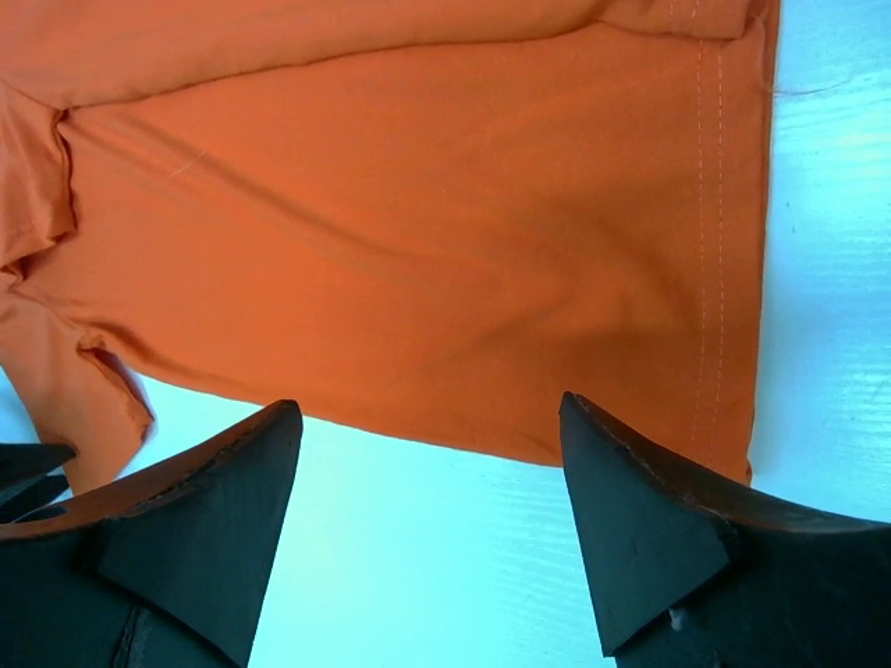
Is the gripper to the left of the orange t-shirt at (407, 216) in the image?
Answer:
No
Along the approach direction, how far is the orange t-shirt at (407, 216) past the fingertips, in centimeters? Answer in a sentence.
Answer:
Counting only the direction the gripper points, the orange t-shirt at (407, 216) is ahead of the jaw tips by 10.9 cm.
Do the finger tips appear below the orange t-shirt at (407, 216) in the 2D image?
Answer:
Yes.
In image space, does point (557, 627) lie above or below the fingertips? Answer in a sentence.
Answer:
Point (557, 627) appears below the fingertips in the image.
